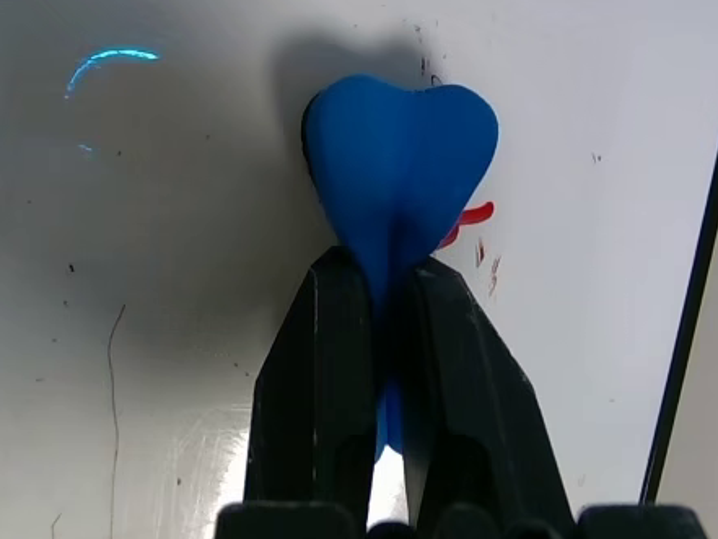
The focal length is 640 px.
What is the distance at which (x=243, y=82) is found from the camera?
4.52 inches

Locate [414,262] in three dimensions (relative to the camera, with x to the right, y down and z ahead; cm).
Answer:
(1.0, -0.1, 11.6)

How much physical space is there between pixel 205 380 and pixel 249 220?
0.108 ft

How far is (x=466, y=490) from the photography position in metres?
0.08

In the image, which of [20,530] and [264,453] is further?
[20,530]

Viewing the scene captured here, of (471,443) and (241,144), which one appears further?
(241,144)

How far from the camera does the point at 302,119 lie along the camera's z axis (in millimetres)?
123

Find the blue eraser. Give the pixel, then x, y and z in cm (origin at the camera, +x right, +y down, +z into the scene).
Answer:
(401, 158), at (0.7, -2.0, 11.4)

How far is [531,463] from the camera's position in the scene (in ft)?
0.26

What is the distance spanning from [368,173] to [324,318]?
0.096 ft

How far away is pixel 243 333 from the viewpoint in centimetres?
13.0

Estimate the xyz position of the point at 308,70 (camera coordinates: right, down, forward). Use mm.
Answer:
(-10, -38, 122)

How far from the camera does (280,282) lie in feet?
0.43

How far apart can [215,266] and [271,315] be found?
1.7cm

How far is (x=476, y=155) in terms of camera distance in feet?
0.39

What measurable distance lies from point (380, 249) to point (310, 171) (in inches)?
0.86

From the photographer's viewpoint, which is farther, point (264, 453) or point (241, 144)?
point (241, 144)

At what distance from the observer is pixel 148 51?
103 millimetres
